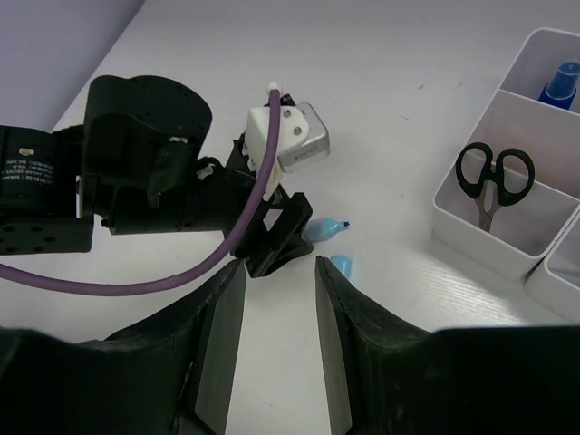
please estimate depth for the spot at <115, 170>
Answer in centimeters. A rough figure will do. The camera is 22 centimeters from the spot at <115, 170>.
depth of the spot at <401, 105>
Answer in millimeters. It's about 454 millimeters away.
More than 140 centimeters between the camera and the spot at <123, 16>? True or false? False.
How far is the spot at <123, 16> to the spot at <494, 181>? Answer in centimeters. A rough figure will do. 82 centimeters
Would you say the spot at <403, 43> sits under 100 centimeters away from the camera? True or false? True.
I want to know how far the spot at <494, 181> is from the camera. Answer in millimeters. It's about 288 millimeters away.
